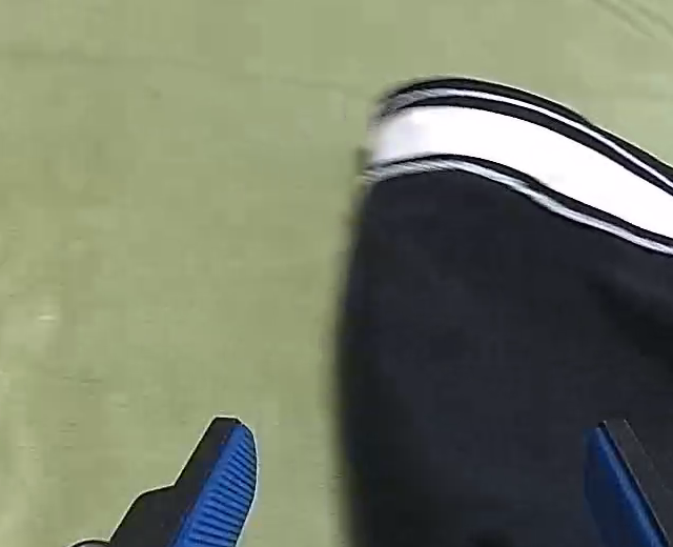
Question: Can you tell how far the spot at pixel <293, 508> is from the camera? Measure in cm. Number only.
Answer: 18.8

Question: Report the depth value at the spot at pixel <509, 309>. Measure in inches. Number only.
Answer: 8.5

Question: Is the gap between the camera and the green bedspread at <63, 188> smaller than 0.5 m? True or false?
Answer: true

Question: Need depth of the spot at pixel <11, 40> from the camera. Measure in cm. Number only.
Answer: 32.1

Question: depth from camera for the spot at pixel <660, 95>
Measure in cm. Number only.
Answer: 41.3

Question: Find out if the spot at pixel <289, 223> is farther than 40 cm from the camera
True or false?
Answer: false

